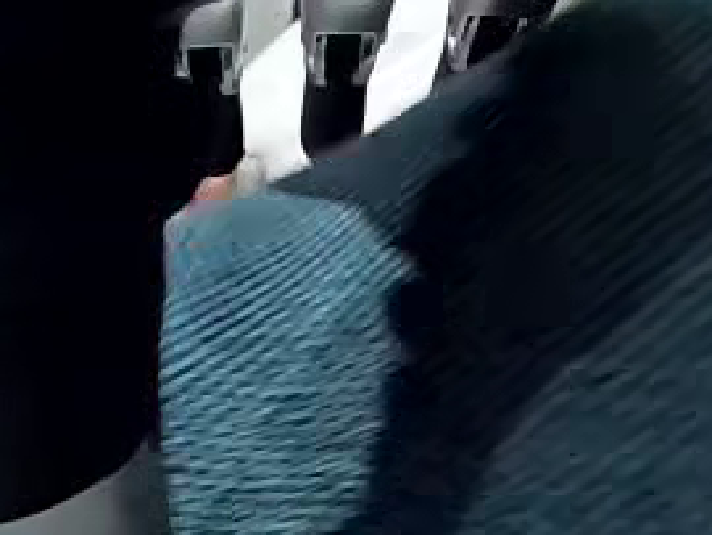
The point at <510, 399> is how far from the camera?
Options: 4.4 centimeters | 9.2 centimeters
9.2 centimeters
Depth to the point at <304, 415>, please.
Options: 9.5 centimeters | 19.2 centimeters
9.5 centimeters
Quick one: depth of the point at <581, 51>?
Options: 1.6 centimeters | 3.1 centimeters | 6.0 centimeters | 11.5 centimeters
11.5 centimeters
Determine whether the point at <483, 365> is positioned at a distance of less than 6 centimeters from the camera.
Options: No | Yes
No
Distance of the point at <307, 288> from the lens?
Options: 10.5 centimeters | 5.9 centimeters | 33.9 centimeters | 18.9 centimeters
10.5 centimeters
Depth of the point at <457, 512> from the viewer?
Options: 8.6 centimeters | 6.0 centimeters | 4.1 centimeters | 12.4 centimeters
8.6 centimeters
